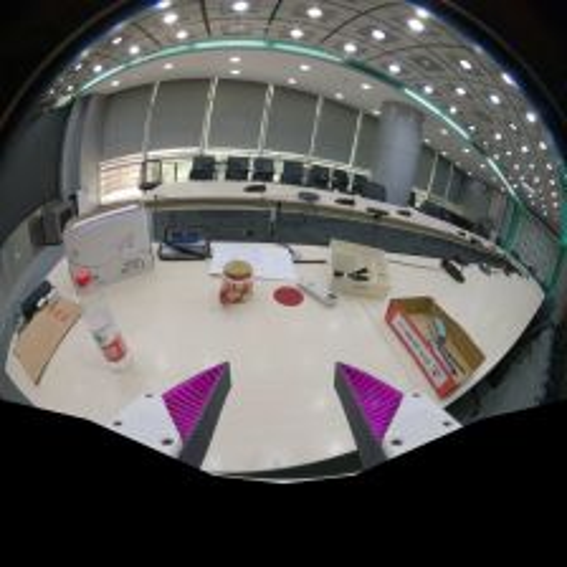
farthest of pixel 224,130 and pixel 444,355: pixel 224,130
depth gap pixel 224,125 vs pixel 218,342: 11.2 feet
pixel 143,380 distance from lens: 1.1 feet
